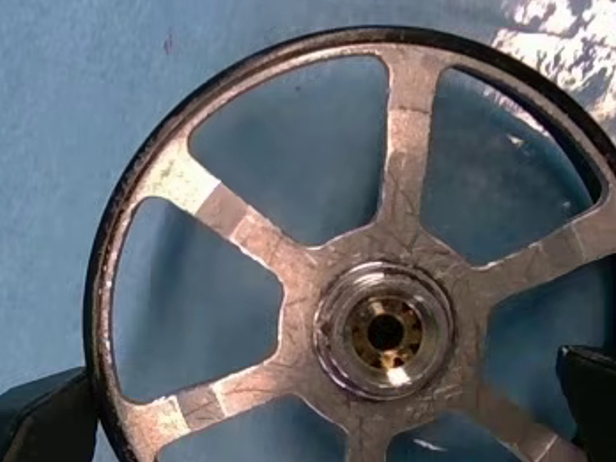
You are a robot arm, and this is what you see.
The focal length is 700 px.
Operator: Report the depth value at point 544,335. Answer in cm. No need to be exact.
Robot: About 12 centimeters
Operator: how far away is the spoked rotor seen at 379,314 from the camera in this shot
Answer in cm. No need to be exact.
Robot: About 9 centimeters
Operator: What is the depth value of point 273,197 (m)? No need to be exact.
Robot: About 0.13 meters
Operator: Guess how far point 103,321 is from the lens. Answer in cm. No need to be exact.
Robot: About 9 centimeters
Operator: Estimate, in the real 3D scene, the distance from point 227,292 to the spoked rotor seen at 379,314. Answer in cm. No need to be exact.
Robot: About 5 centimeters
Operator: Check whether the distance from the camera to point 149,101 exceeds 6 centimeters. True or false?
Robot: True
